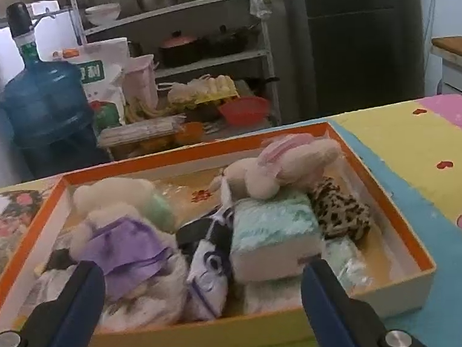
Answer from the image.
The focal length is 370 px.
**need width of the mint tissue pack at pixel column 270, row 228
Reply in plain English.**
4.9 cm

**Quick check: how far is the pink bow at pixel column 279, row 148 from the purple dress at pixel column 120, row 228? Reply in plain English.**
I'd say 11.8 cm.

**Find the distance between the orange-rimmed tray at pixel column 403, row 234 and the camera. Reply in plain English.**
21.9 cm or so.

